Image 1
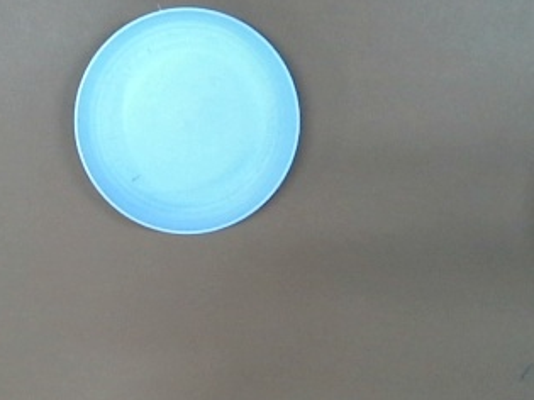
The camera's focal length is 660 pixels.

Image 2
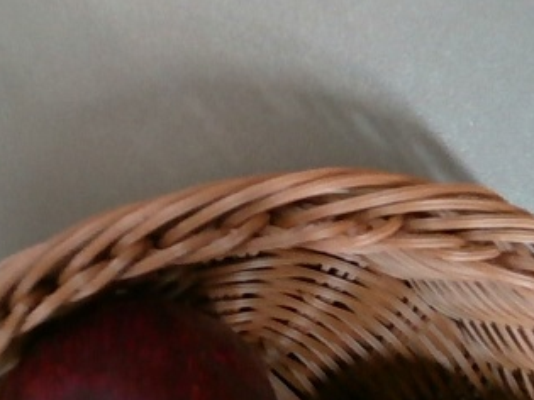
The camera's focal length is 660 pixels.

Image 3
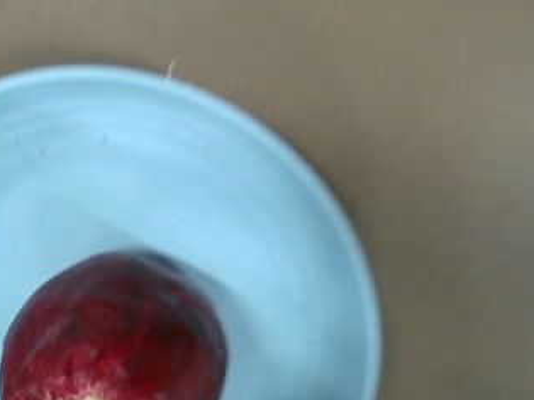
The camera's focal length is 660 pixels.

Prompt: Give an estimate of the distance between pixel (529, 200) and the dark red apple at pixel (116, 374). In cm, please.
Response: Approximately 16.1 centimeters.

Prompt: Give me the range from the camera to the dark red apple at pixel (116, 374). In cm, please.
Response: Somewhere near 17.0 centimeters.

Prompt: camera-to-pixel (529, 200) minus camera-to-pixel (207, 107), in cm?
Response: Roughly 3.4 centimeters farther from the camera.

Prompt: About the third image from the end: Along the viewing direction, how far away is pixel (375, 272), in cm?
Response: Roughly 64.7 centimeters from the viewpoint.

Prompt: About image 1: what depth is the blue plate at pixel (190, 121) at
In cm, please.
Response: I'd estimate 59.8 centimeters.

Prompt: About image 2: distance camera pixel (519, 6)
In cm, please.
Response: It's about 20.6 centimeters away.

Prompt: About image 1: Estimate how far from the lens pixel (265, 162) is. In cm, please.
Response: 60.0 centimeters, roughly.

